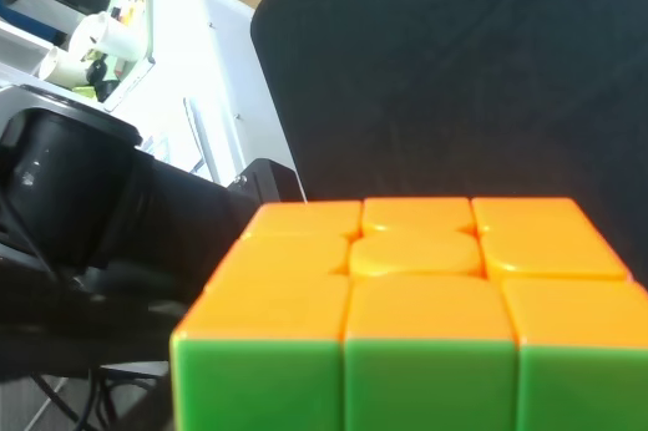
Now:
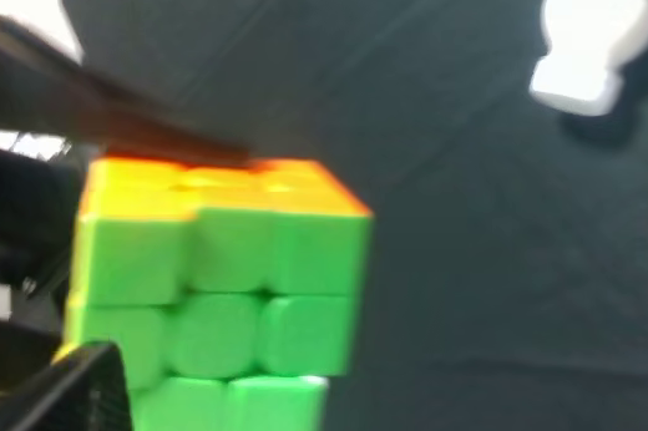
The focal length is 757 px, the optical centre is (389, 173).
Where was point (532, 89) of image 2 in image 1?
out of view
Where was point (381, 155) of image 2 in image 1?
[598, 202]
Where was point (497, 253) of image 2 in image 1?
out of view
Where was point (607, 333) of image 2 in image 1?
out of view
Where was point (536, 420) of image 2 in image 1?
out of view
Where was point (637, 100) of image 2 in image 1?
out of view
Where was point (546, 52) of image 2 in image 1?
out of view
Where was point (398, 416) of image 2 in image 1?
out of view
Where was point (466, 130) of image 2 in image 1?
out of view
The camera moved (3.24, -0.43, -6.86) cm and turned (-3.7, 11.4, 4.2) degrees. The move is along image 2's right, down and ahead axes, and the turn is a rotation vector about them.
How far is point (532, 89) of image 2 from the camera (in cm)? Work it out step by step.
Match in image 1: out of view, so can't triangulate
Estimated depth ≈ 42.8 cm
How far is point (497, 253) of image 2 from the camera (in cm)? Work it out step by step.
Match in image 1: out of view, so can't triangulate
Estimated depth ≈ 41.8 cm
